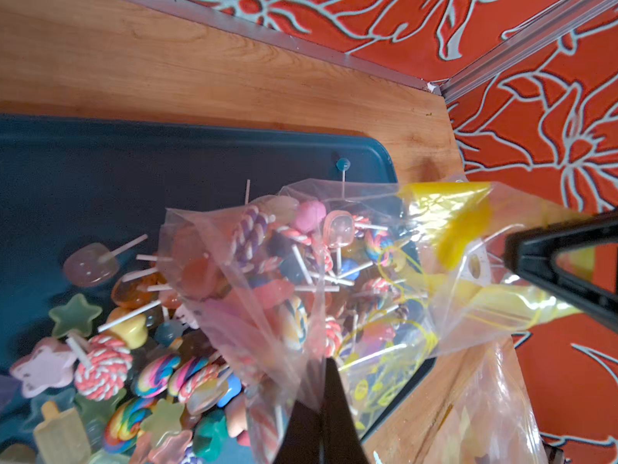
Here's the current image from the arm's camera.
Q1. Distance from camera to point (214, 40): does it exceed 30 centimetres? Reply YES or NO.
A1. NO

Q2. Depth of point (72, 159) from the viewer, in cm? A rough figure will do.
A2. 16 centimetres

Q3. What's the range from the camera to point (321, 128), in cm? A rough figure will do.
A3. 29 centimetres

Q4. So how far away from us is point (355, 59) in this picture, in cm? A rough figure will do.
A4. 38 centimetres

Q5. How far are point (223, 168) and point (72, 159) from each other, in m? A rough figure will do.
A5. 0.09 metres

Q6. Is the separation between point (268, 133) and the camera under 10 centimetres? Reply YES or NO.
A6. NO

